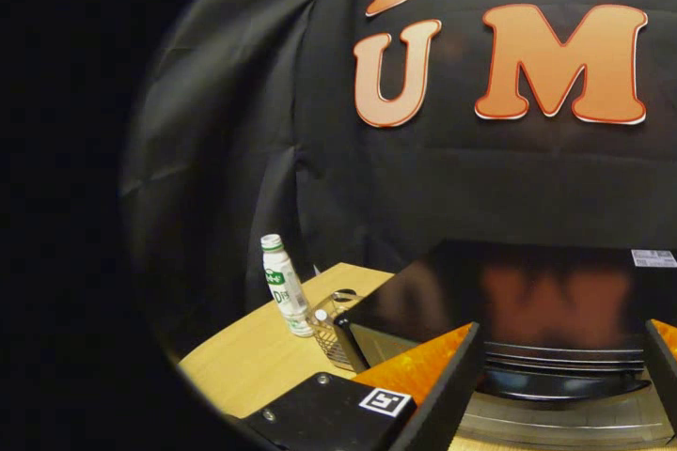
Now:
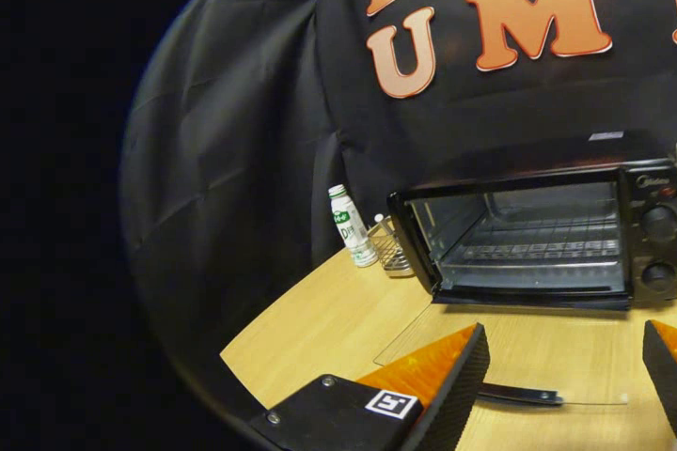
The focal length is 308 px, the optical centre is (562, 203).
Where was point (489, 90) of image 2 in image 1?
[482, 144]
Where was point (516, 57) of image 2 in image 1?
[527, 109]
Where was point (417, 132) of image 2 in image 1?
[385, 172]
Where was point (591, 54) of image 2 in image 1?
[618, 124]
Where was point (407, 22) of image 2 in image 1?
[406, 33]
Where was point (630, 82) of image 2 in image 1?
[654, 165]
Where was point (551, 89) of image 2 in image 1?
[559, 159]
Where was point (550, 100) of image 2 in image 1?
[554, 169]
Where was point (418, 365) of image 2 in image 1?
on the gripper
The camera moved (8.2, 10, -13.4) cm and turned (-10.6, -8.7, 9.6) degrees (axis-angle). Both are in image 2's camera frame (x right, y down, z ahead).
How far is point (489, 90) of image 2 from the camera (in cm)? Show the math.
In image 1: (482, 144)
Lens distortion: too large to triangulate
Depth by eye ≈ 73.5 cm
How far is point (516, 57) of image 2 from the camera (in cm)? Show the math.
In image 1: (527, 109)
Lens distortion: too large to triangulate
Depth by eye ≈ 68.7 cm
